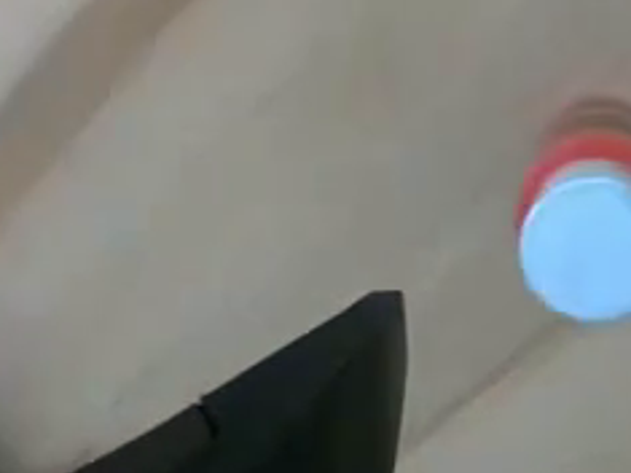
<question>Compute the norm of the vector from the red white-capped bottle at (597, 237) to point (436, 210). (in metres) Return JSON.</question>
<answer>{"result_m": 0.113}</answer>
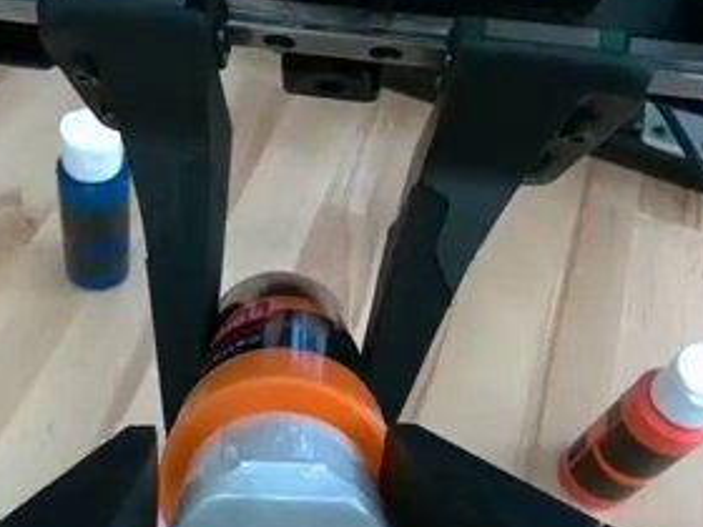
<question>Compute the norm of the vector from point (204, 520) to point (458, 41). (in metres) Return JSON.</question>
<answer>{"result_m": 0.093}</answer>
